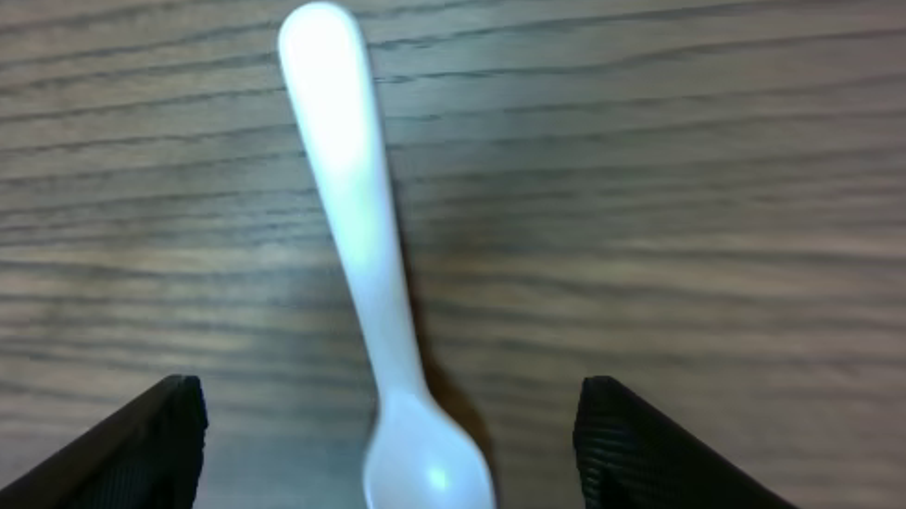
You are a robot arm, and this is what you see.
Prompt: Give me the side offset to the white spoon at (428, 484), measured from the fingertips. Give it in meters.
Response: Right 0.013 m

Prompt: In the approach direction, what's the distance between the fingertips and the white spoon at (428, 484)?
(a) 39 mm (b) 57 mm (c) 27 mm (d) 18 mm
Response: (a) 39 mm

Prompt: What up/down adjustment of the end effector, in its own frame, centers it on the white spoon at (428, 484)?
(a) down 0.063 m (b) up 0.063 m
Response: (a) down 0.063 m

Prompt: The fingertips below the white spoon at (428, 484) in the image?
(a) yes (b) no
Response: (b) no

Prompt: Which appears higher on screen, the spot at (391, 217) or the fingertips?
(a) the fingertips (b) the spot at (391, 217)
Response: (b) the spot at (391, 217)

